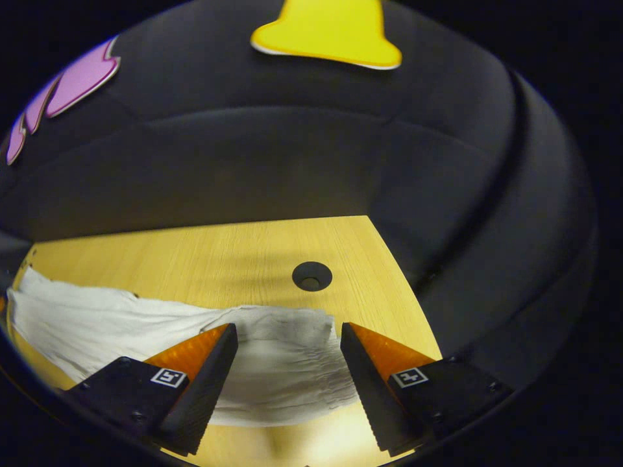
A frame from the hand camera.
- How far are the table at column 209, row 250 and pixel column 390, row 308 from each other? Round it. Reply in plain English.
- That's roughly 30 centimetres.
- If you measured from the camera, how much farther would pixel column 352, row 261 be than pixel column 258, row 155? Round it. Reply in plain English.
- Estimated 7 centimetres.
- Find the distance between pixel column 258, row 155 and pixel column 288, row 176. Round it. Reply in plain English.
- ~6 centimetres
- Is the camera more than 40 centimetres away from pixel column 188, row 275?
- Nope.
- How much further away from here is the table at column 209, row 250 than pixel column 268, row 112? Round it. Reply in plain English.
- By about 12 centimetres.
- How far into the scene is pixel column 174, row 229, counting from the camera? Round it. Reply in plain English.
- Pixel column 174, row 229 sits about 36 centimetres away.
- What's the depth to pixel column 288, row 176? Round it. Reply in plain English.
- Its depth is about 30 centimetres.
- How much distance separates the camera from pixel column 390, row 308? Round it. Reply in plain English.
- About 25 centimetres from the camera.
